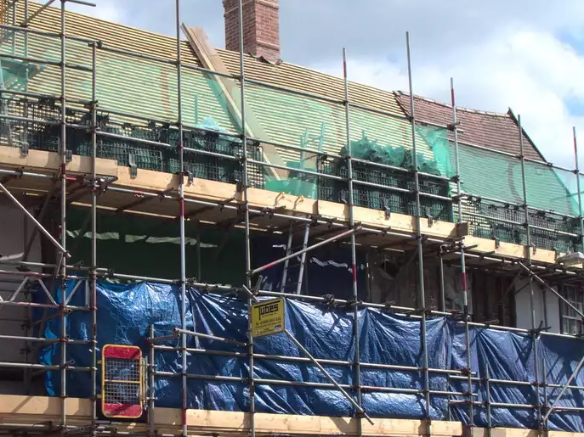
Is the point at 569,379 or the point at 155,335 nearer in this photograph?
the point at 155,335

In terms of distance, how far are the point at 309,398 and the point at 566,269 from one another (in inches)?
274

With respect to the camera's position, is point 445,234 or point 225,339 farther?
point 445,234

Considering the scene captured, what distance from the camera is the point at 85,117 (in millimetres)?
16967

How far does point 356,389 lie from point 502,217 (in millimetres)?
5467

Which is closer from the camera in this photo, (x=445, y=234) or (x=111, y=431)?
(x=111, y=431)

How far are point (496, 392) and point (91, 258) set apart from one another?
765 centimetres

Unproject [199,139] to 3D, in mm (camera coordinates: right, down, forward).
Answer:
(-1317, -1121, 18269)

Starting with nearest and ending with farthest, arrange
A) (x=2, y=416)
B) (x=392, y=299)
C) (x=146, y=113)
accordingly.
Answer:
(x=2, y=416), (x=146, y=113), (x=392, y=299)

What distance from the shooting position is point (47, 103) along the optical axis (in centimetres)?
1669

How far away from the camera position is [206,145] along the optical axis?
18331 millimetres

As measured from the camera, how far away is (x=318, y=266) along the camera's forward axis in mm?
20321

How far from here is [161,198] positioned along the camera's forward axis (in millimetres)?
17342

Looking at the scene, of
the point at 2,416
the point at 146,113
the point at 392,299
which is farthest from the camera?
the point at 392,299

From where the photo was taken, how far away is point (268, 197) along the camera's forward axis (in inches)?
721

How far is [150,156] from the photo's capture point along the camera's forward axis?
17.6 m

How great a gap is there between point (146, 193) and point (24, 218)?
1.78 m

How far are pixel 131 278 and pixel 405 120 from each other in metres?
6.98

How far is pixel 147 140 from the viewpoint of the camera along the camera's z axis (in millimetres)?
17495

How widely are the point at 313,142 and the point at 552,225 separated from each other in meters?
5.65

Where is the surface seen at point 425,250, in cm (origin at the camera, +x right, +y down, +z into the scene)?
(220, 54, 2126)

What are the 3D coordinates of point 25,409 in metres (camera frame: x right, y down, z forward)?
(-3.21, 2.30, 15.29)

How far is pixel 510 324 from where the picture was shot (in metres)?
23.9
